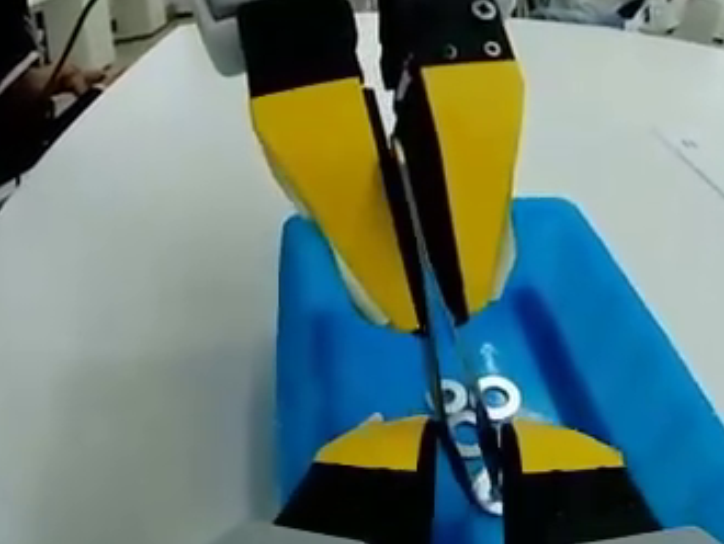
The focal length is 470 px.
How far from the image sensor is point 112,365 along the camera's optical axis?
0.194 meters

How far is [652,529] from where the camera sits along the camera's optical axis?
5.5cm

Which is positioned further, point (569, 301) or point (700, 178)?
point (700, 178)

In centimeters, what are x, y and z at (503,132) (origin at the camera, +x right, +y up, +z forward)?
(2.6, 2.6, 8.0)

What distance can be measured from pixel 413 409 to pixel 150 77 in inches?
19.47

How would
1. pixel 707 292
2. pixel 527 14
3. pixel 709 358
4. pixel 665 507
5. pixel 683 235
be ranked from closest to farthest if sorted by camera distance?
pixel 665 507 → pixel 709 358 → pixel 707 292 → pixel 683 235 → pixel 527 14

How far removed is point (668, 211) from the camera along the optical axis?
263mm

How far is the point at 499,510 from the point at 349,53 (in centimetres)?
14.1

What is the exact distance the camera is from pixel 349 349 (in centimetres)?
19.5

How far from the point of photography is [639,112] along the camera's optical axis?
0.386 meters

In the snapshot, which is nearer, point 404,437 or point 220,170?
point 404,437

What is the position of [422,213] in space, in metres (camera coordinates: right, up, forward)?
(0.011, 0.011, 0.088)

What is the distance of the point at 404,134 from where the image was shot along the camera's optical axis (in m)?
0.091

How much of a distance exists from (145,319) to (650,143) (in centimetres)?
40.2

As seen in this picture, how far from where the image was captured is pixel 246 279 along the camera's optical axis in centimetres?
23.4

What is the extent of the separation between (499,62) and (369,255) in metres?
0.045

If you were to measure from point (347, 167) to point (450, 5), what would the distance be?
4.1 cm

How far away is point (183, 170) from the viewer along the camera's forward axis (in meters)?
0.318

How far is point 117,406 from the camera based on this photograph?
0.178 meters

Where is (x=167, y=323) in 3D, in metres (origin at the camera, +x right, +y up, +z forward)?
(-0.096, -0.027, 0.213)

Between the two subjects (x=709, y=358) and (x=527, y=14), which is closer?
(x=709, y=358)

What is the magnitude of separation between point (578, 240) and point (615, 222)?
0.354ft

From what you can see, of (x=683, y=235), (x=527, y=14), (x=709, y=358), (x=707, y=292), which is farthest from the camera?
(x=527, y=14)
